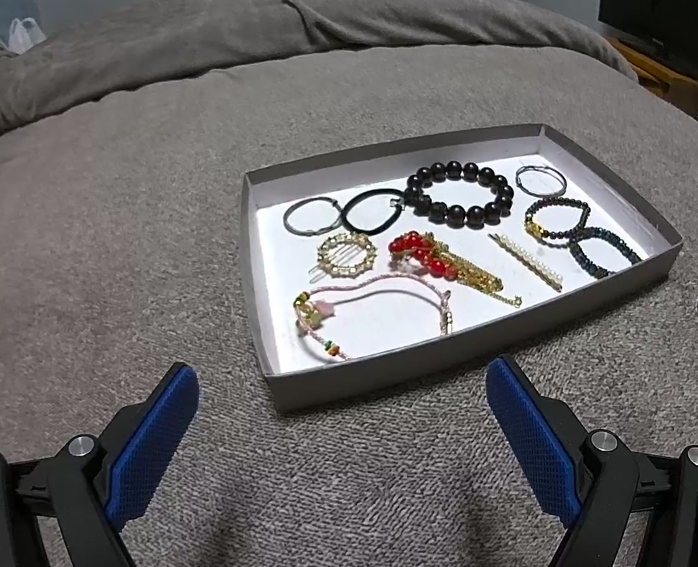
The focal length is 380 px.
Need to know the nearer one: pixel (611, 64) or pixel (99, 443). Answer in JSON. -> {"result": "pixel (99, 443)"}
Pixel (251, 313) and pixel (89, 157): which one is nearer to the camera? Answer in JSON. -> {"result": "pixel (251, 313)"}
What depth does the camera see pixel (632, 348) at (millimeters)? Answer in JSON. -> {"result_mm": 189}
